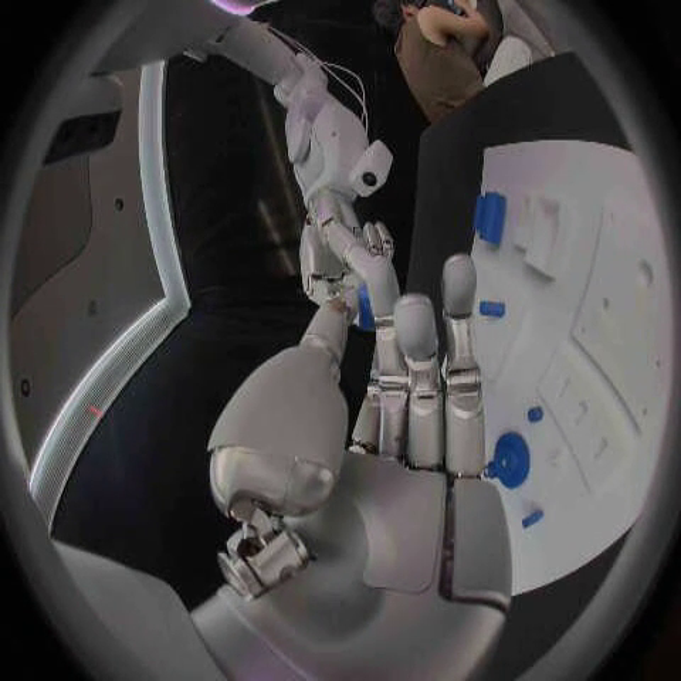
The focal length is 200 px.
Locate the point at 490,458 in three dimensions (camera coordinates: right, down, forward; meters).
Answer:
(0.214, 0.137, 0.210)

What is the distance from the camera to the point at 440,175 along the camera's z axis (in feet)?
1.220

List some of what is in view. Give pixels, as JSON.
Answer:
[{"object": "board", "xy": [596, 284]}]

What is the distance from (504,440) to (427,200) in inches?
19.57

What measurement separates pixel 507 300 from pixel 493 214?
0.095 meters

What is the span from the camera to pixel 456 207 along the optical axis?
1.068 ft

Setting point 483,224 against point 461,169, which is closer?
point 483,224

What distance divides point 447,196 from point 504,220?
0.206 metres

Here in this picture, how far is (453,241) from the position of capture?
345mm

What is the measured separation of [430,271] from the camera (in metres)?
0.460

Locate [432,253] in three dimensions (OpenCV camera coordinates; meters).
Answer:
(0.231, -0.184, 0.449)

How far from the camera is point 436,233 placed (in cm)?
41.9

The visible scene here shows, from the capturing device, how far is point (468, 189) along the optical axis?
274 millimetres

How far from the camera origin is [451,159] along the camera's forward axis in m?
0.313

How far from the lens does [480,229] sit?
0.712 feet

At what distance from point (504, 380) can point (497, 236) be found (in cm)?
16.0
